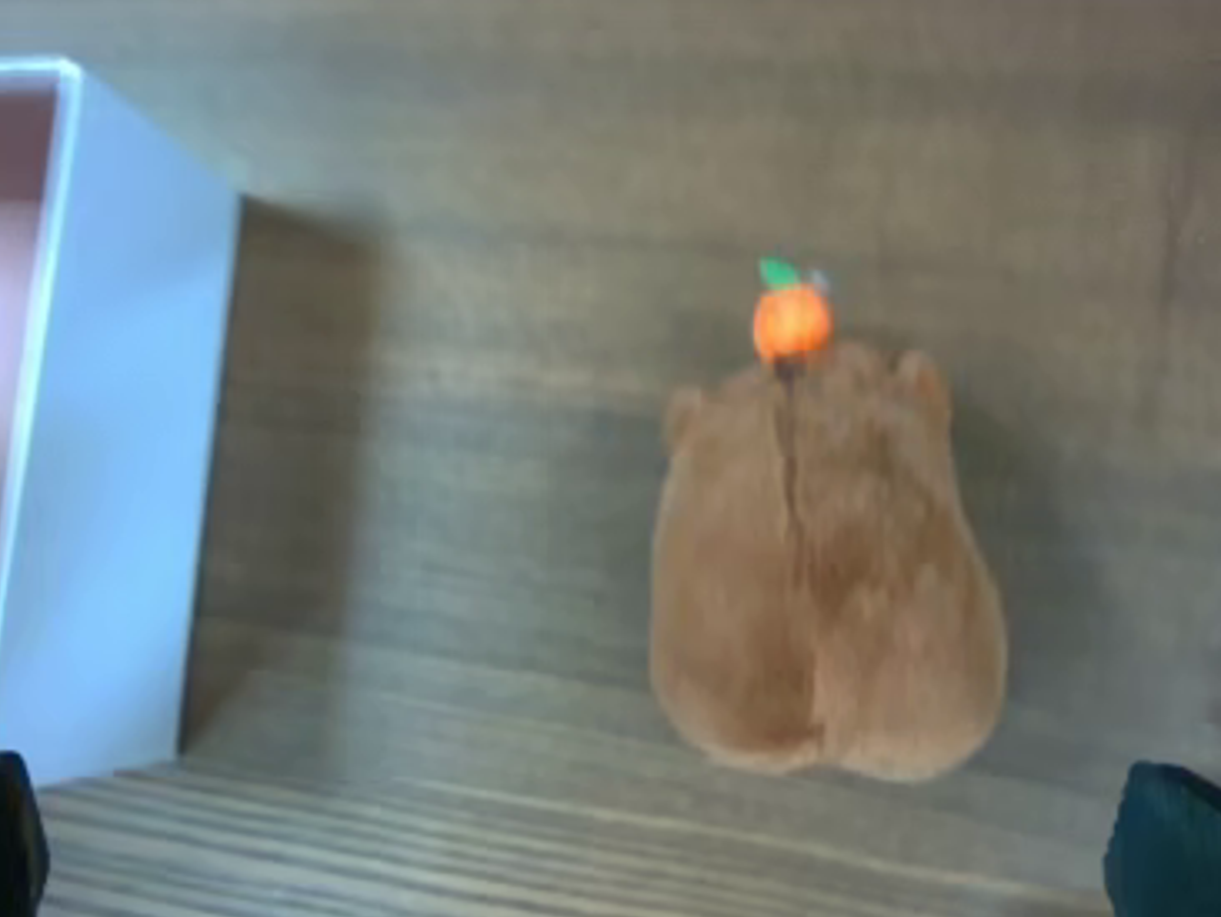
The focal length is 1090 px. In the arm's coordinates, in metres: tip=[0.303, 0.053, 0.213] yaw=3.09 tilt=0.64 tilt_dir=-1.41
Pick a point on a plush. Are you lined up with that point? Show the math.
Plush: at (829, 605)
Spot straight below the gripper: (695, 698)
Error right in the picture ≈ 0.030 m
Error up in the picture ≈ 0.021 m
Picture right, in the arm's axes = (cos(yaw), sin(yaw)) = (cos(3.09), sin(3.09)) = (-0.999, 0.052)
Picture up, in the arm's axes = (-sin(yaw), cos(yaw)) = (-0.052, -0.999)
Move = error right · picture right + error up · picture up = 0.030 · (-0.999, 0.052) + 0.021 · (-0.052, -0.999) = (-0.031, -0.019) m
New position = tip + move = (0.303, 0.053) + (-0.031, -0.019) = (0.272, 0.034) m
Distance to move = √((-0.031)² + (-0.019)²) = 0.036 m
Lined up (within 0.02 m)? 0.036 ≥ 0.02, so no
